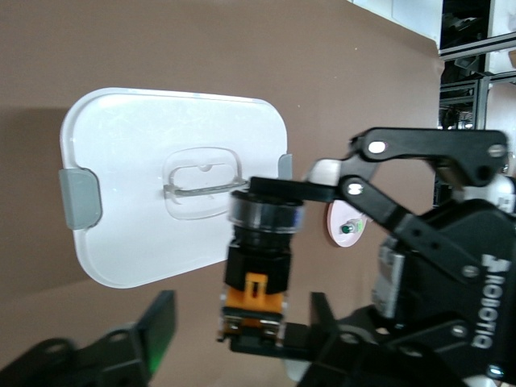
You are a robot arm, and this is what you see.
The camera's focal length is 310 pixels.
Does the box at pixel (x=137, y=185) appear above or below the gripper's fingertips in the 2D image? The box at pixel (x=137, y=185) appears above the gripper's fingertips in the 2D image.
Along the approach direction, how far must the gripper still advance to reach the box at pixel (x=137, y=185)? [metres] Roughly 0.212 m ahead of the tips.
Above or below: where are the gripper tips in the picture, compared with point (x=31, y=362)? The gripper tips appear above point (x=31, y=362) in the picture.
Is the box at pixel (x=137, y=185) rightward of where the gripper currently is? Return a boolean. False
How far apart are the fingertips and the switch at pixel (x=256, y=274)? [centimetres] Roughly 3.0 cm.
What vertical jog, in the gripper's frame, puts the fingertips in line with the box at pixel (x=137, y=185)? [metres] It's 0.058 m up in the gripper's frame.
